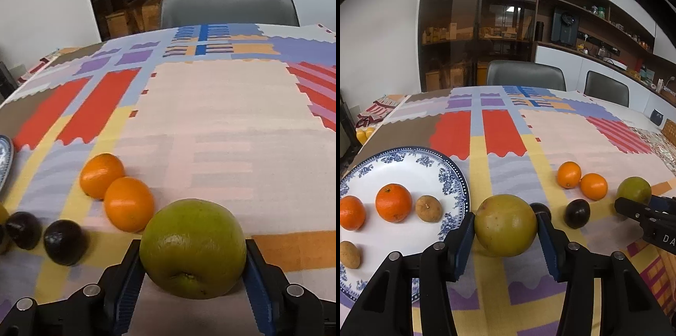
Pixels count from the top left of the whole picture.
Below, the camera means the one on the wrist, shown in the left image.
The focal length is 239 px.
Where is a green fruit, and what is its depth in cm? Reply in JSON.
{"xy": [193, 247], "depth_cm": 8.8}
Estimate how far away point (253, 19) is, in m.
0.497
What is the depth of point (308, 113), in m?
0.211
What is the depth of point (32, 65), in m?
1.399
